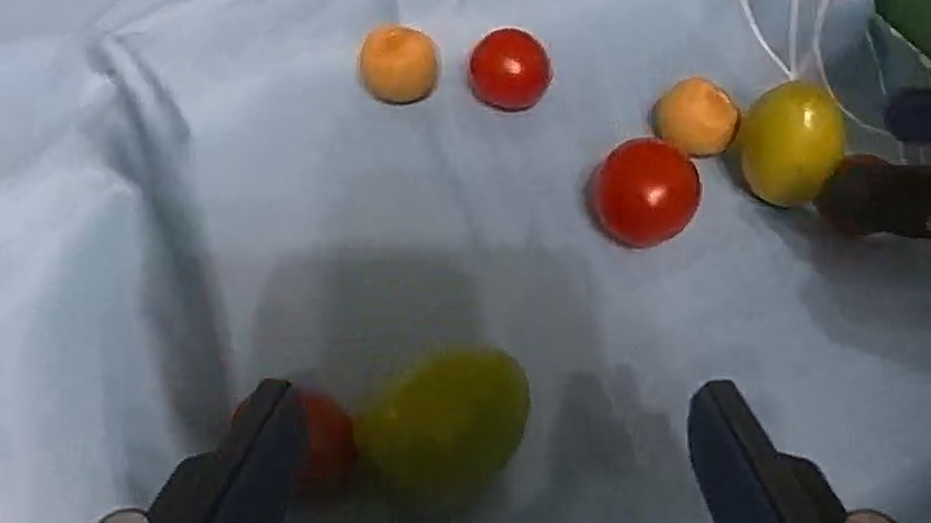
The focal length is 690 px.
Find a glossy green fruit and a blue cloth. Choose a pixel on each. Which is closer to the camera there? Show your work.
Glossy green fruit: pixel (442, 429), depth ≈ 13.5 cm
Blue cloth: pixel (60, 157), depth ≈ 16.0 cm
Comparison: 13.5 < 16.0
Closer: glossy green fruit
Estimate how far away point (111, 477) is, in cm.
13.7
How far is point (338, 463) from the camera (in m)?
0.14
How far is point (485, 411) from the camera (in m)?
0.14
